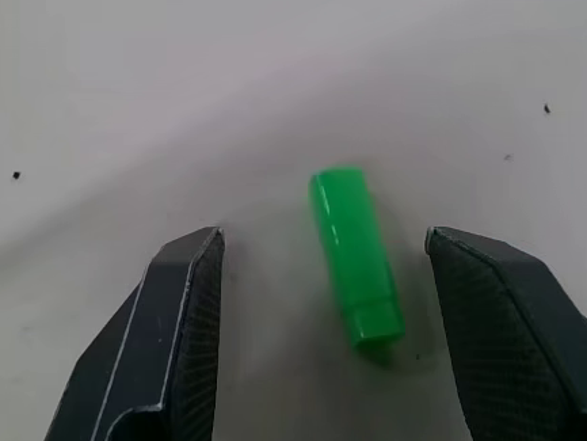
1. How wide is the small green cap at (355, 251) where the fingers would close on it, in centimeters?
About 1 cm, judging by the image.
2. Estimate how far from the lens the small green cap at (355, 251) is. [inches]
Its depth is about 4 in.
